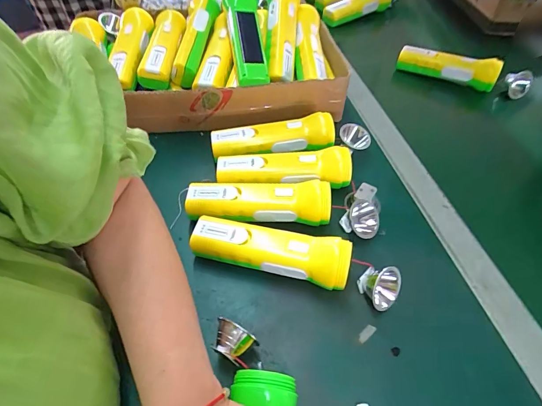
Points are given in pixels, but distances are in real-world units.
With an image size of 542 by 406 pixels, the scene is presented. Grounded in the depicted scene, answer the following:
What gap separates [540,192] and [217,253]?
0.84 meters

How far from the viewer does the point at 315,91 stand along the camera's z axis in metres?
0.49

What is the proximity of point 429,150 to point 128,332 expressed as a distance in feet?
2.68

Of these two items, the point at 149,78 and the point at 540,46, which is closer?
the point at 149,78

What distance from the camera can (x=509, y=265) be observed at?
96.0 cm

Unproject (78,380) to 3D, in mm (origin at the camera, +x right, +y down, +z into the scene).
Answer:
(-120, 111, 214)

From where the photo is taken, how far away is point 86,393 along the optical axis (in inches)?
8.57

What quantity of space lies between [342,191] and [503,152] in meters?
0.57

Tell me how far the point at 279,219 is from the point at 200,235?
3.60 inches

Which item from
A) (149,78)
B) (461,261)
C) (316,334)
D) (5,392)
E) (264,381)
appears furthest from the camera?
(149,78)

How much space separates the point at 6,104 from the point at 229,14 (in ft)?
1.47

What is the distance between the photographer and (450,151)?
0.84m

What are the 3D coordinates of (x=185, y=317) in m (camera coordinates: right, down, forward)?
(-0.068, 0.090, 0.272)

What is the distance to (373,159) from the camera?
48.8cm

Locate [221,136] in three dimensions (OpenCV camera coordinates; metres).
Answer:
(-0.067, -0.090, 0.468)

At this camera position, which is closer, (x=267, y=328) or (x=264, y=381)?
(x=264, y=381)

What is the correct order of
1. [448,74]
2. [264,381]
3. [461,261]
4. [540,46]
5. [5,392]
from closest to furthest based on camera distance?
1. [5,392]
2. [264,381]
3. [461,261]
4. [448,74]
5. [540,46]

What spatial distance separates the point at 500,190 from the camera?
0.87 meters

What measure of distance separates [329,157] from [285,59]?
19.8cm

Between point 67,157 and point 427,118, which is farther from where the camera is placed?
point 427,118

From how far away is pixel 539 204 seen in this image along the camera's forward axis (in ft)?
2.81

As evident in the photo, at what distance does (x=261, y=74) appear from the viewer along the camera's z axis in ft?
1.52

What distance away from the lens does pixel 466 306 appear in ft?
1.18
